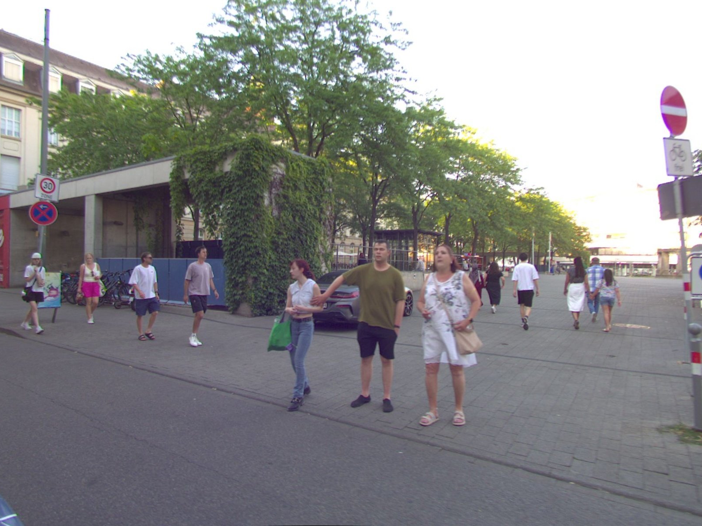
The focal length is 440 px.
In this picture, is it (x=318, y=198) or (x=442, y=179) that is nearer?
(x=318, y=198)

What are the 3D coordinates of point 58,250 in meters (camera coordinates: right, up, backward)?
(-17.02, 0.71, -24.30)

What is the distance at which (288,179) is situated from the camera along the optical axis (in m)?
13.6

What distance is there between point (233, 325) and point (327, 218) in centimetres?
563

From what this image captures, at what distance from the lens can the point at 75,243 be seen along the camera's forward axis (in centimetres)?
2510

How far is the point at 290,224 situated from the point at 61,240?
18405mm

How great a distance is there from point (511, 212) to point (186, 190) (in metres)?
33.5

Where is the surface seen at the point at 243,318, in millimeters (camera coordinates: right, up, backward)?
(-3082, -1532, -12381)

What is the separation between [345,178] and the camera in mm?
16929

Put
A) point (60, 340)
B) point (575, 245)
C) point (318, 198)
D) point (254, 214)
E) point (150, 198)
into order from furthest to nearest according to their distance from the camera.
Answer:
point (575, 245), point (150, 198), point (318, 198), point (254, 214), point (60, 340)

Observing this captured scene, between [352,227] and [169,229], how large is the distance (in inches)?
1340

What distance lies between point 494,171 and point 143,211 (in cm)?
2933

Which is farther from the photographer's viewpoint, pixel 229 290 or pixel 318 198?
pixel 318 198

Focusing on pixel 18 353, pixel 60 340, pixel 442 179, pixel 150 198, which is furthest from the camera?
pixel 442 179

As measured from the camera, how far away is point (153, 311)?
29.2 feet

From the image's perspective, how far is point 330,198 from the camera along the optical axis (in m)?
15.6

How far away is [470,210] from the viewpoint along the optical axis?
30326mm

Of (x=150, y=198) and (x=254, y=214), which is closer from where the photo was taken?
(x=254, y=214)

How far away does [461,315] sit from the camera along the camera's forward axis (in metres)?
4.30

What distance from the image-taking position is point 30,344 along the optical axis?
8.26m

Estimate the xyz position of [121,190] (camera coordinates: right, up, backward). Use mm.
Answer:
(-8808, 2702, -16188)

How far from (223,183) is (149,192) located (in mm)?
4600

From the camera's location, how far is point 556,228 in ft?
216
